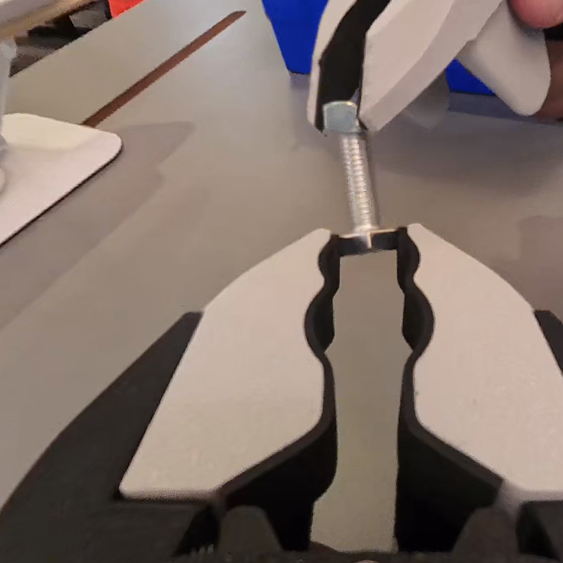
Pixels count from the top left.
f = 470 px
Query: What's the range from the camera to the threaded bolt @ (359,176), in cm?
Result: 12.5 cm
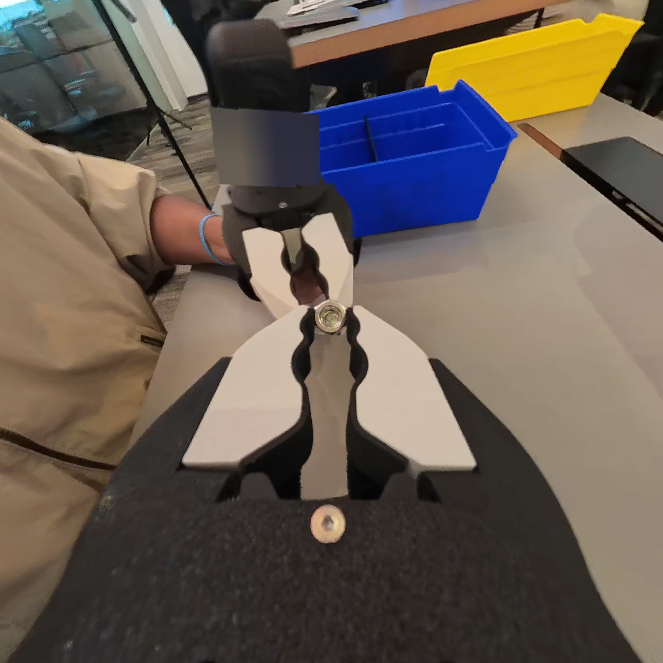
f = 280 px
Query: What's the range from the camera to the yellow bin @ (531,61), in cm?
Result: 44.6 cm
